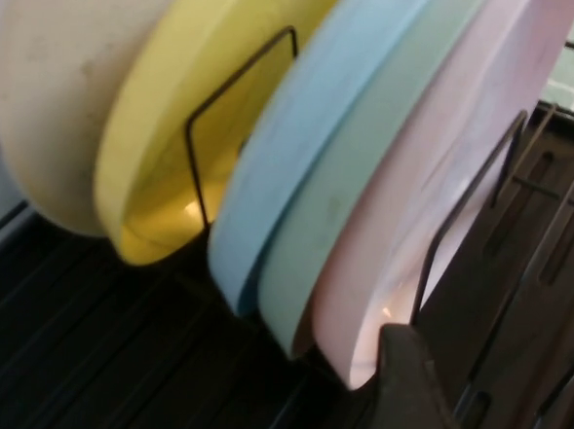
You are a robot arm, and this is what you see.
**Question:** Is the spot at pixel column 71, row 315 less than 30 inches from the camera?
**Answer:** yes

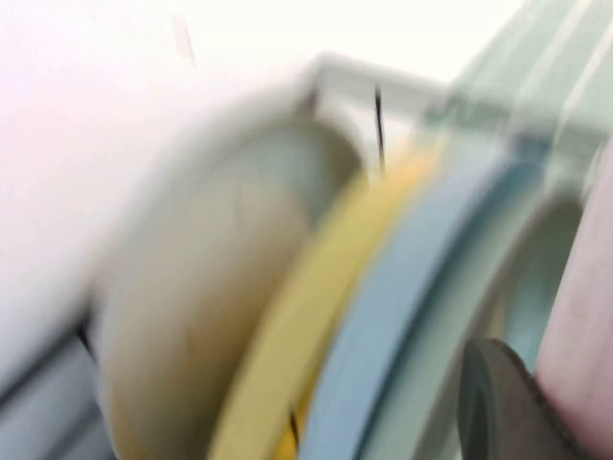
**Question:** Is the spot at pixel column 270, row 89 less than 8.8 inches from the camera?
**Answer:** no

